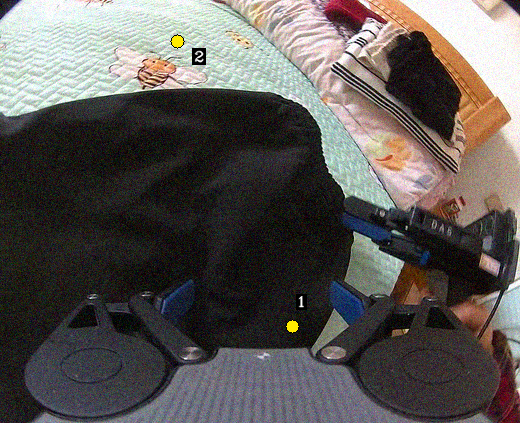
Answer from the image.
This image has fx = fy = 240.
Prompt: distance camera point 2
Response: 11.6 inches.

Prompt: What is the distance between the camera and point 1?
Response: 6.2 inches.

